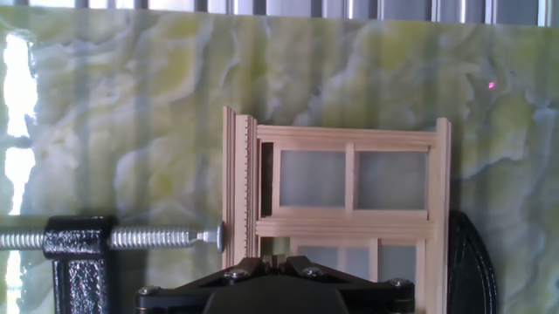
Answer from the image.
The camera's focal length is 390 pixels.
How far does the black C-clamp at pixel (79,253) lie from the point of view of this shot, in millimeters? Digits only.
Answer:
244
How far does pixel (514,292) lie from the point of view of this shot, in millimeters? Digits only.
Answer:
285
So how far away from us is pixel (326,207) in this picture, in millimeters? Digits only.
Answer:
271
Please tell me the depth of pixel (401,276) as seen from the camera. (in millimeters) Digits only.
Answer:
273
